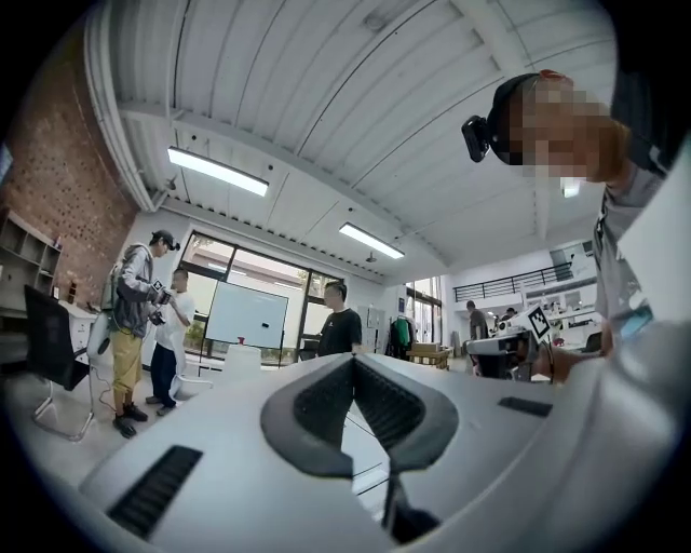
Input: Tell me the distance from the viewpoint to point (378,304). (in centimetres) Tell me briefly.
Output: Point (378,304) appears at a camera distance of 449.8 centimetres.
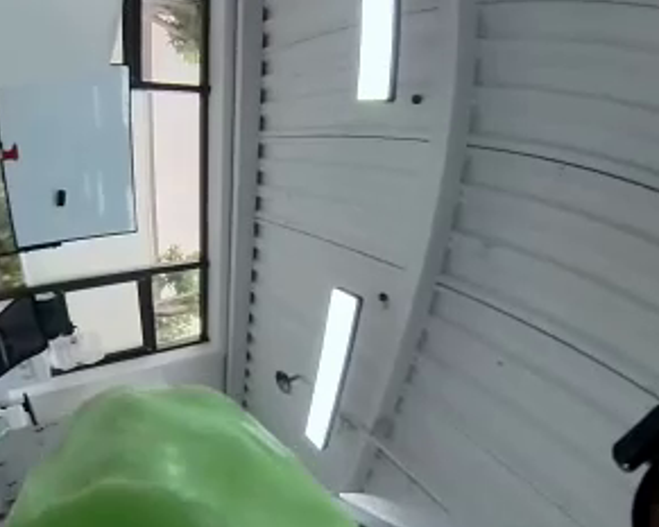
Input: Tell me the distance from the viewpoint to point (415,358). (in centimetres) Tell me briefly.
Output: Point (415,358) appears at a camera distance of 211.9 centimetres.
